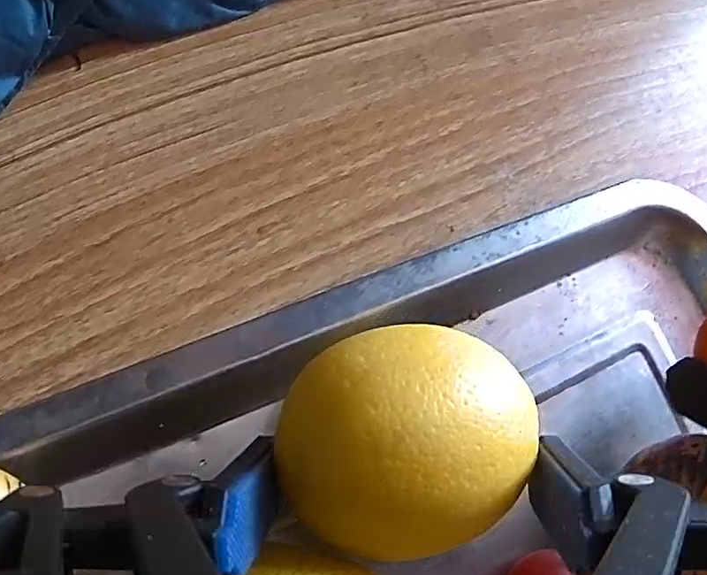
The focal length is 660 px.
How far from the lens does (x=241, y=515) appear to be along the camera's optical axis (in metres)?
0.114

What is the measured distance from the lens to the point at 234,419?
0.578 feet

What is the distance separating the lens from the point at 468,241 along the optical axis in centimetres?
19.5

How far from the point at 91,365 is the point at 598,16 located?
0.820 feet

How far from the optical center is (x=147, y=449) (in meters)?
0.168

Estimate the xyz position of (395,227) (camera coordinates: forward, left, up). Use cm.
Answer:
(20.8, -1.3, 1.9)

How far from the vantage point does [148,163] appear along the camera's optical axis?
20.0 centimetres

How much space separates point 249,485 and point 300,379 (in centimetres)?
2.6

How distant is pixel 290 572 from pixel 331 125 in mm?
145

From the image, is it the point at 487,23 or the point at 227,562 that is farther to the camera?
the point at 487,23

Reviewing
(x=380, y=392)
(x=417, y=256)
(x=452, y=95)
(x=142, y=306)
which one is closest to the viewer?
(x=380, y=392)

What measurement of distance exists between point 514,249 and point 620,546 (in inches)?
5.06

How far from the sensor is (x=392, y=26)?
23.7 centimetres

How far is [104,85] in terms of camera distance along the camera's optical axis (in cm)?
20.7

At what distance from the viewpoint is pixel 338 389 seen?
5.00 inches

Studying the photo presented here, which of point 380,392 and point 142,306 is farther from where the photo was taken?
point 142,306

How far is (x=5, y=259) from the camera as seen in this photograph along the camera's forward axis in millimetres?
181

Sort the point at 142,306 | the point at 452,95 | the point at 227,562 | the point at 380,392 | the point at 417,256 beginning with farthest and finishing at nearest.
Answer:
the point at 452,95
the point at 417,256
the point at 142,306
the point at 380,392
the point at 227,562

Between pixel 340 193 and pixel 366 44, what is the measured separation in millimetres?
64

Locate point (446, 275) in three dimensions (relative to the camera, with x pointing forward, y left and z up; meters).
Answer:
(0.190, -0.027, 0.003)

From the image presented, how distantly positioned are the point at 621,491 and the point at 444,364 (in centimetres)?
4.3

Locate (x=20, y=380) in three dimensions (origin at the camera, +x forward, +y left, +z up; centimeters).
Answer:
(17.0, 9.6, -2.6)
